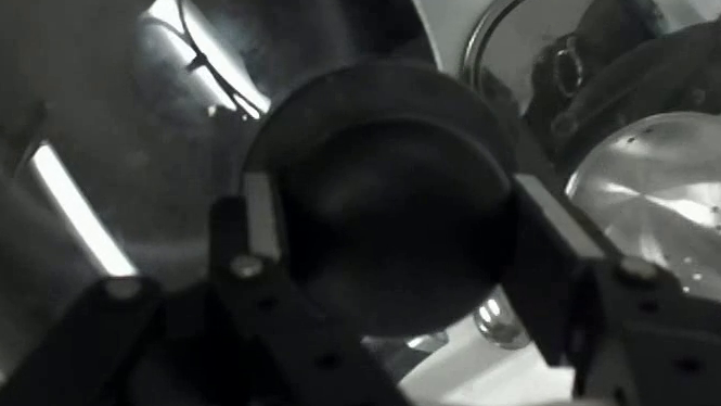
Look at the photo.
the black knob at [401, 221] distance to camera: 6.1 inches
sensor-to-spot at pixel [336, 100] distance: 6.4 inches
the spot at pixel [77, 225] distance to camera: 8.6 inches
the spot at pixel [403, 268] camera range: 6.2 inches
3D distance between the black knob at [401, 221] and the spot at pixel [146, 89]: 3.7 inches
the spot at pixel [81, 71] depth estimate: 8.2 inches
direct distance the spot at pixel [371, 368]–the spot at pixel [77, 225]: 5.7 inches
